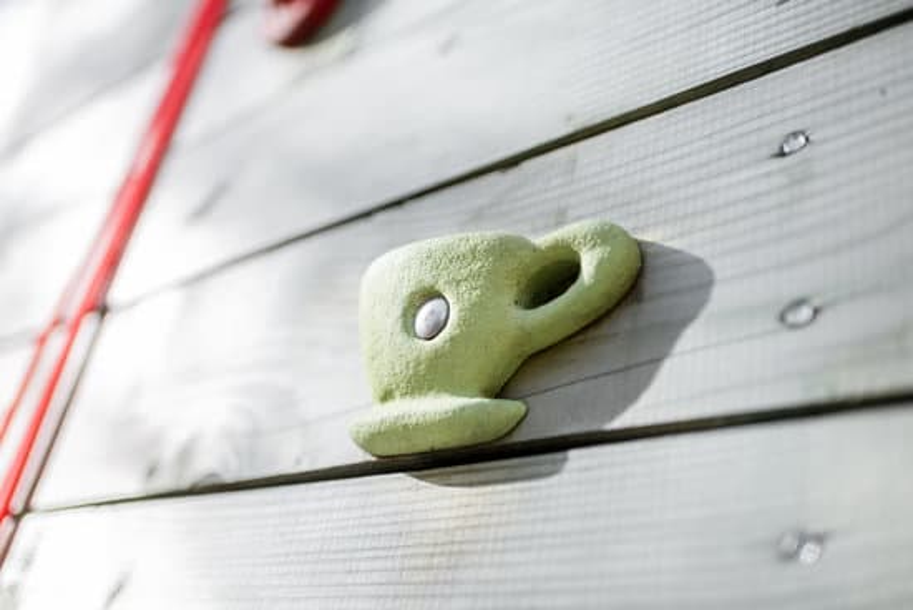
Input: What's the physical length of the green climbing hold in m?
Output: ~0.145 metres
Input: i need the depth for the green climbing hold
(Unit: m)
Output: ~0.666 metres
